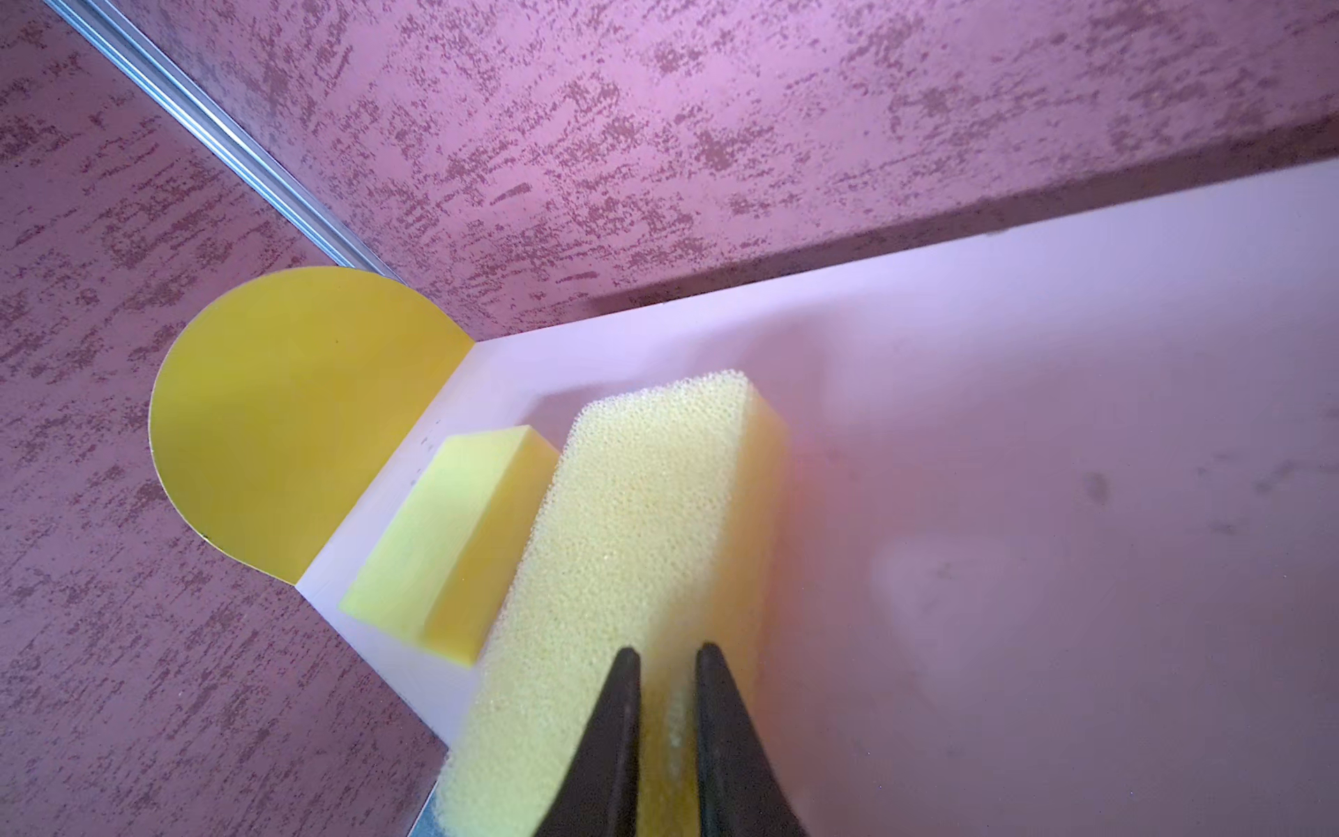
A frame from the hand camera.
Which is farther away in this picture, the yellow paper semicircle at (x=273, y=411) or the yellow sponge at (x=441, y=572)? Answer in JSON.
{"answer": "yellow paper semicircle"}
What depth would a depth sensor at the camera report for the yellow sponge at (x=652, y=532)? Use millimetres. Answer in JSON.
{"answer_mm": 122}
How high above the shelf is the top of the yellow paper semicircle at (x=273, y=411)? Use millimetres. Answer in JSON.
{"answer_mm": 122}
